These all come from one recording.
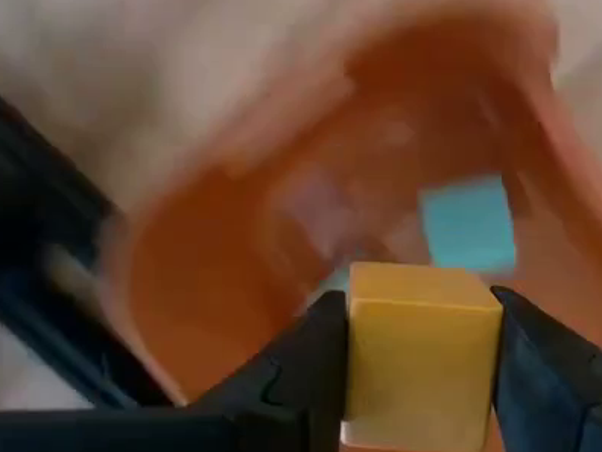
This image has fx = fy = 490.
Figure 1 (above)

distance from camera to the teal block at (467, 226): 17.0 cm
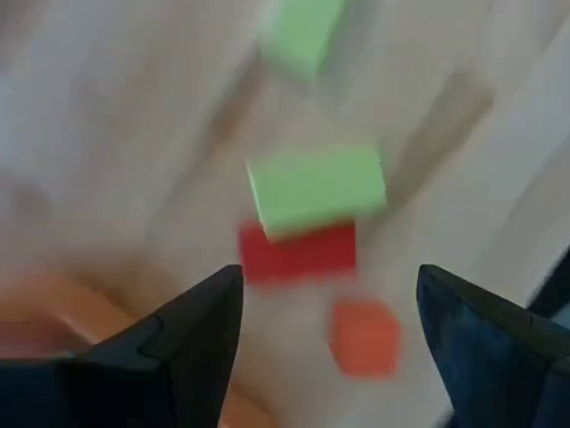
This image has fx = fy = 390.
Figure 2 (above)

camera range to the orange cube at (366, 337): 19.7 cm
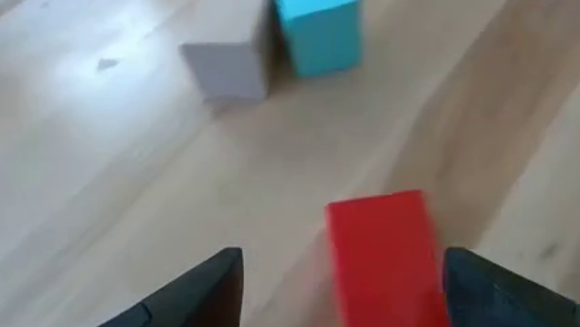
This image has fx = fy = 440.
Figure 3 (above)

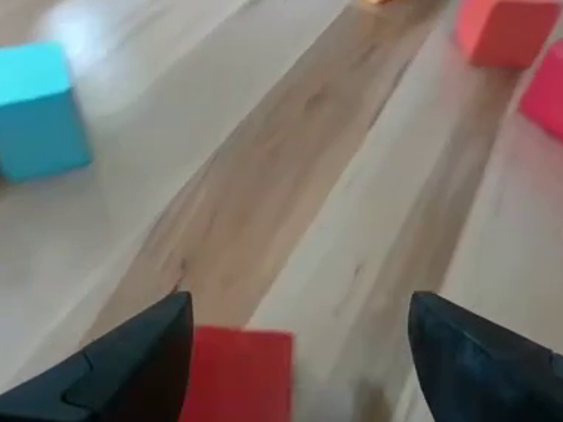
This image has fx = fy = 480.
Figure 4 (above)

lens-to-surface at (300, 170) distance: 17.2 cm
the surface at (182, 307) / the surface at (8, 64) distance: 10.8 cm
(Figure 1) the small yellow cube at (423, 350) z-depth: 9.0 cm
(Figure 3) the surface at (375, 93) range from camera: 18.1 cm
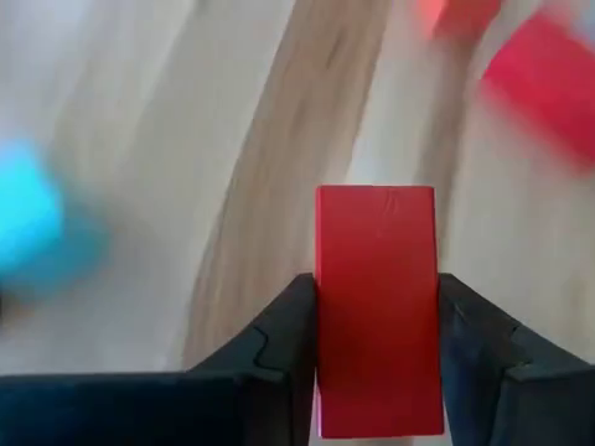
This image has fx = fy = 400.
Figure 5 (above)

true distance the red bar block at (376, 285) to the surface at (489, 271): 7.9 cm
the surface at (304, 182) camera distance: 15.9 cm
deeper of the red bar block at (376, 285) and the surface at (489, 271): The surface at (489, 271)
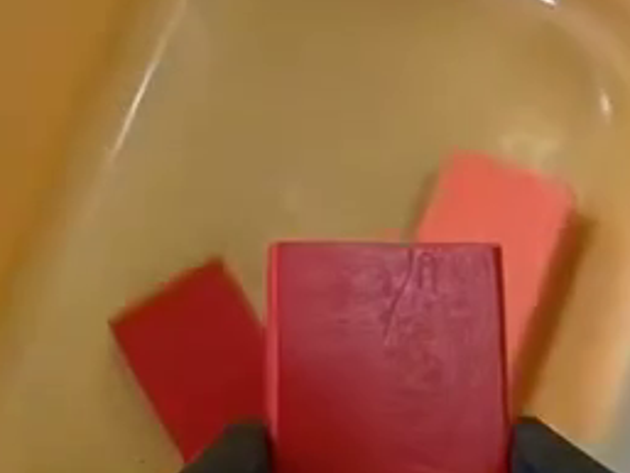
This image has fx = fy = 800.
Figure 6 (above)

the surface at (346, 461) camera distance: 9.0 cm
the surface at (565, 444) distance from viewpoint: 9.3 cm
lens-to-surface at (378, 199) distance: 18.5 cm
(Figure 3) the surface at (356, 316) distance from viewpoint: 11.5 cm
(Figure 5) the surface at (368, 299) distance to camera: 9.2 cm
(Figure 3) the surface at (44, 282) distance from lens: 15.4 cm
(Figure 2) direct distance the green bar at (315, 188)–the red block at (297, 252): 3.9 cm
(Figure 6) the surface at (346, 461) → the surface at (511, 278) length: 8.7 cm
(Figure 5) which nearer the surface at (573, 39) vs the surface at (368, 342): The surface at (368, 342)
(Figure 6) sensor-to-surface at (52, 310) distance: 18.3 cm
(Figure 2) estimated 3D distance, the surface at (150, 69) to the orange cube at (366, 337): 16.9 cm
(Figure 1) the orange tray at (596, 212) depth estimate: 18.1 cm
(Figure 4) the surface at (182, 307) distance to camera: 9.5 cm
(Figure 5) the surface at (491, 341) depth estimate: 6.7 cm
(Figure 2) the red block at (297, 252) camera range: 19.8 cm
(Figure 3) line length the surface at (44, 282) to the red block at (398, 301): 12.1 cm
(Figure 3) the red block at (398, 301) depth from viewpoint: 11.6 cm
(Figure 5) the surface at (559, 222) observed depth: 15.4 cm
